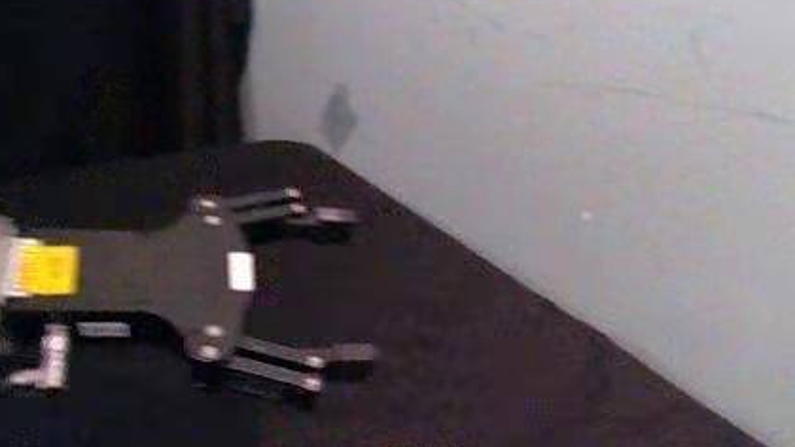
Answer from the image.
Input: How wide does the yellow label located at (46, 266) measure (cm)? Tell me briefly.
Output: Approximately 2.2 centimeters.
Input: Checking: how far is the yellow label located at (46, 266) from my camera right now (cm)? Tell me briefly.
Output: The yellow label located at (46, 266) sits about 29.6 centimeters away.
